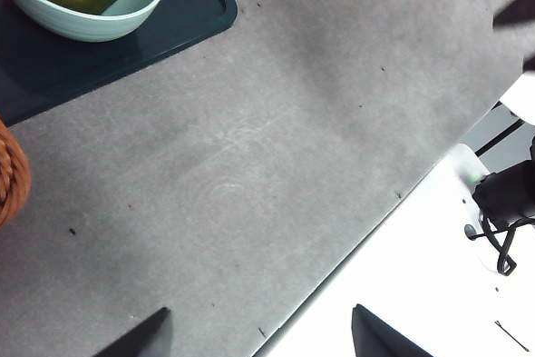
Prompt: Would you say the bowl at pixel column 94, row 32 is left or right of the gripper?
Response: Left

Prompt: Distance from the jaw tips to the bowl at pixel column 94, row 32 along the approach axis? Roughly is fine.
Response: About 9 inches

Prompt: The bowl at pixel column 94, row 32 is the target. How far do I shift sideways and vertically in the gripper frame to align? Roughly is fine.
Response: Left by 5 inches and up by 4 inches

